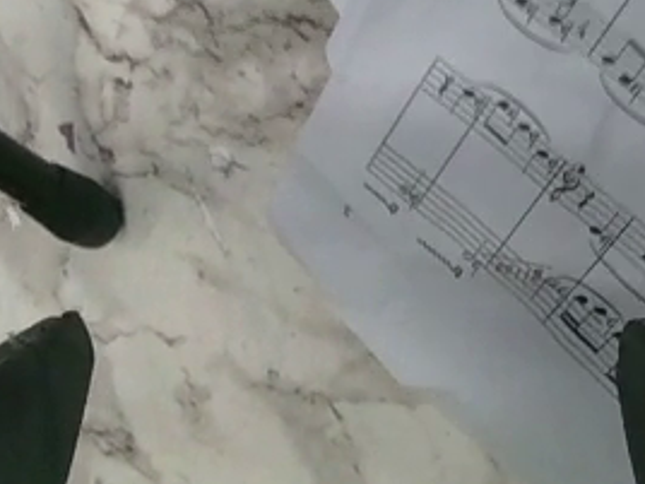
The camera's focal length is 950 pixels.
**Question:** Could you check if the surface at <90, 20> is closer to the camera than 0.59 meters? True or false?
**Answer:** True.

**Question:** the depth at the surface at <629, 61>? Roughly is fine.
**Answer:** Approx. 0.16 meters.

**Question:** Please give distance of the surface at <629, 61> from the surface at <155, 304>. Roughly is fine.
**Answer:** Approx. 0.16 meters.

